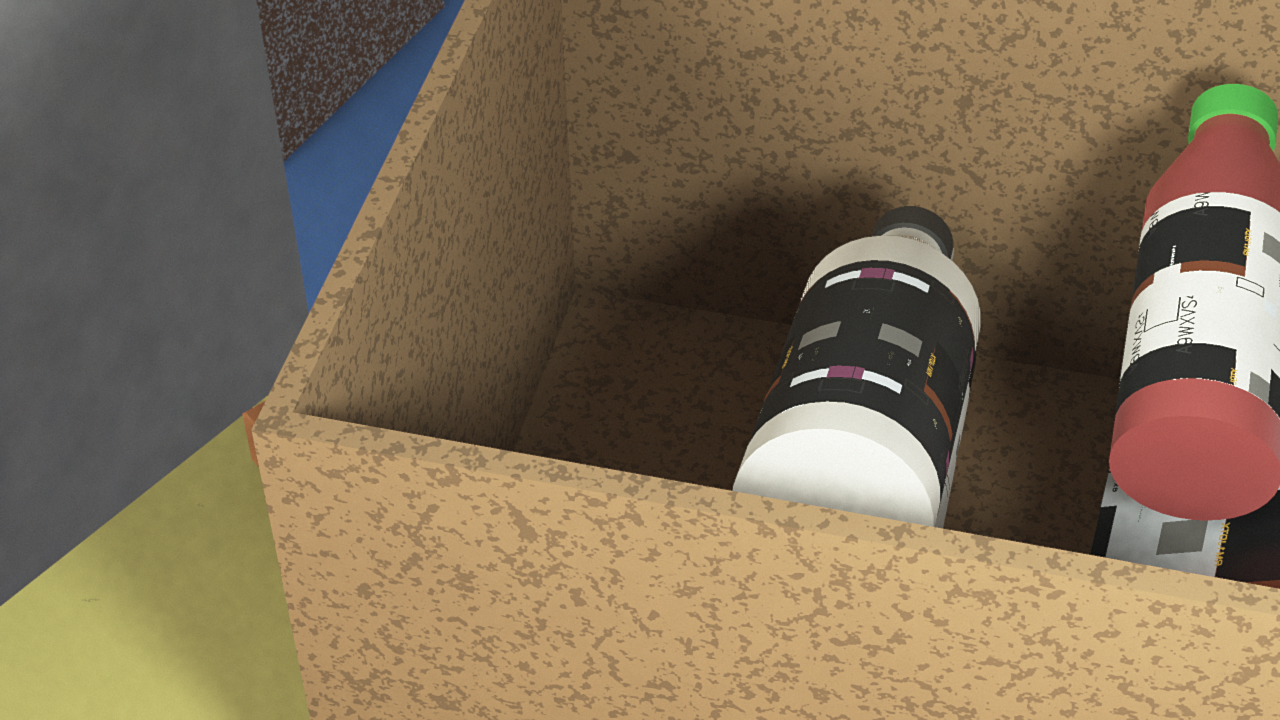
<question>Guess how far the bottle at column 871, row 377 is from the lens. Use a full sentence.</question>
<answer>From the lens, the bottle at column 871, row 377 is about 0.697 metres away.</answer>
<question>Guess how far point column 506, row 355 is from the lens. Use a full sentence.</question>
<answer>From the lens, point column 506, row 355 is about 0.894 metres away.</answer>
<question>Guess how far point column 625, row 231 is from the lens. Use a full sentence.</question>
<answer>From the lens, point column 625, row 231 is about 0.966 metres away.</answer>
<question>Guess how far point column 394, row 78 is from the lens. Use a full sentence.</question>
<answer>From the lens, point column 394, row 78 is about 2.585 metres away.</answer>
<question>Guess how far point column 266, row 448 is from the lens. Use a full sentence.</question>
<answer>From the lens, point column 266, row 448 is about 0.653 metres away.</answer>
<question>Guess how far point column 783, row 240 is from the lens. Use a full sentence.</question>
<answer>From the lens, point column 783, row 240 is about 0.947 metres away.</answer>
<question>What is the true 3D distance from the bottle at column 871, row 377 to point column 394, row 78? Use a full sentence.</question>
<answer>distance from the bottle at column 871, row 377 to point column 394, row 78 is roughly 1.947 metres</answer>
